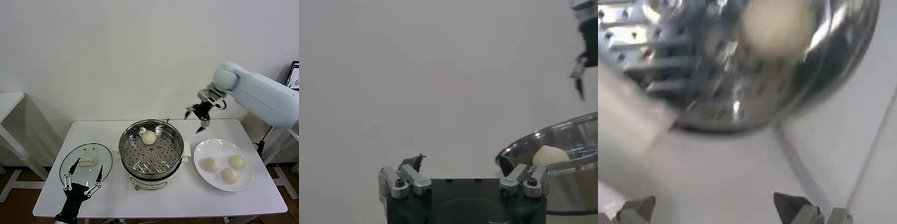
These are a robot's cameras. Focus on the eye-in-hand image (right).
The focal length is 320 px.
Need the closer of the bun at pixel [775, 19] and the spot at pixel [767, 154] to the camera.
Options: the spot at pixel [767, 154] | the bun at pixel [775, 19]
the bun at pixel [775, 19]
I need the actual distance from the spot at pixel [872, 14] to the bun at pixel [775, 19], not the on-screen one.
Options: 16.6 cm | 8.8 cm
8.8 cm
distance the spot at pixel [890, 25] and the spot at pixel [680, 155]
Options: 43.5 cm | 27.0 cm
43.5 cm
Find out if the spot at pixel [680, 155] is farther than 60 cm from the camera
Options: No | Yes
No
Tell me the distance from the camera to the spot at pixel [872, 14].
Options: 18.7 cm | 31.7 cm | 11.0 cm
31.7 cm
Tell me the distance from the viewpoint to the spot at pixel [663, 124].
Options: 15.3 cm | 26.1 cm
26.1 cm
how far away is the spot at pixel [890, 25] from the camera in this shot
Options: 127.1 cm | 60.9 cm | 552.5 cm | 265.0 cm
60.9 cm
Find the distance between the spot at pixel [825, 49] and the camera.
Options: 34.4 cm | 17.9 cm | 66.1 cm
34.4 cm
